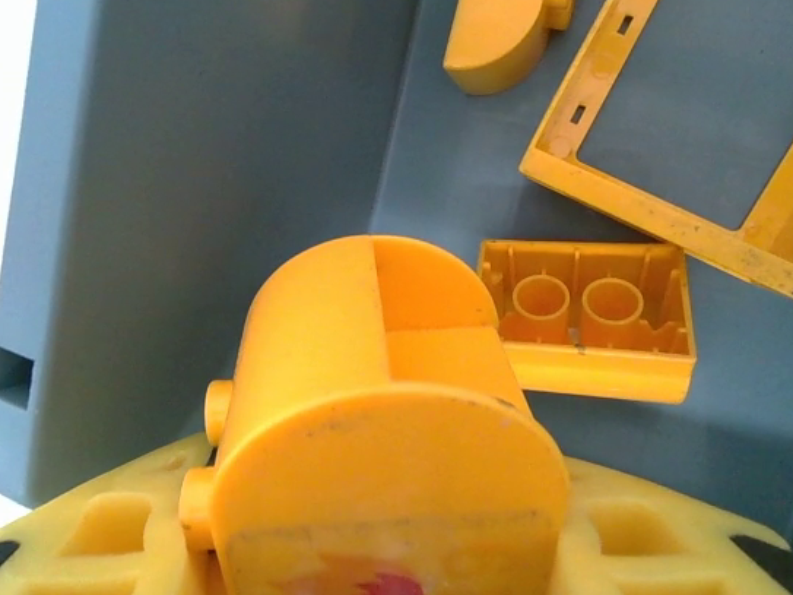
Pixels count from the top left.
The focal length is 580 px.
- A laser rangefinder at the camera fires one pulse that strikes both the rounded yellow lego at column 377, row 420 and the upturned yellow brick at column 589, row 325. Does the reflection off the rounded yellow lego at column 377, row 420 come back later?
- no
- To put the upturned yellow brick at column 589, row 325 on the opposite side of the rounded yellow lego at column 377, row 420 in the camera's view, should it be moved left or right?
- left
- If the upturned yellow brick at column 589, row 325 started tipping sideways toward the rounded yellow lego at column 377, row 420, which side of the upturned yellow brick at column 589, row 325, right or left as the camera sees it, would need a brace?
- left
